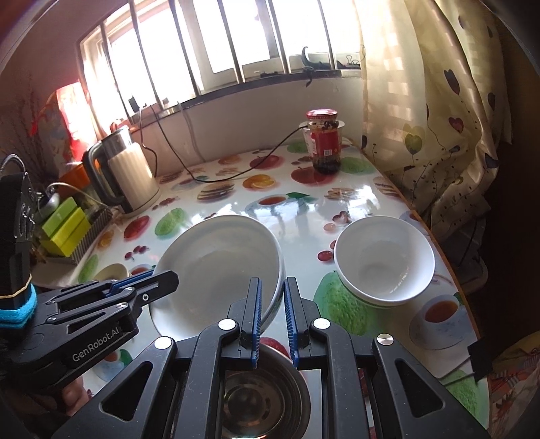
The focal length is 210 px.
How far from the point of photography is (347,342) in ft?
0.208

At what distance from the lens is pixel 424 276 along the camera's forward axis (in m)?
0.160

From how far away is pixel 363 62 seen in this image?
1.195ft

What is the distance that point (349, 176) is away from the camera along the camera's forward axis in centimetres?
41.0

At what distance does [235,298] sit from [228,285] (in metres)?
0.012

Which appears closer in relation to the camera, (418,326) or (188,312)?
(188,312)

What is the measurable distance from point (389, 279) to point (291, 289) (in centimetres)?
17.4

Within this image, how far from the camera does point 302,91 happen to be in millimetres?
506

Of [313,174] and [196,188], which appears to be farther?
[196,188]

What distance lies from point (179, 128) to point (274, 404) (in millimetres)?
723

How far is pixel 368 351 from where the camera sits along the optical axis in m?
0.061

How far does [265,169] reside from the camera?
1.670 feet

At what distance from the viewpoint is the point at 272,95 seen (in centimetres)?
51.8

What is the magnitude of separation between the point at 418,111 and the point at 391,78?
4.14 inches

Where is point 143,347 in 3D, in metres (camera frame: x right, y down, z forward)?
(-0.174, 0.163, 0.213)

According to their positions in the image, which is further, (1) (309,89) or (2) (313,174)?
(1) (309,89)

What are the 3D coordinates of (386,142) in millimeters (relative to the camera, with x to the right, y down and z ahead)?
(306, -226, 444)
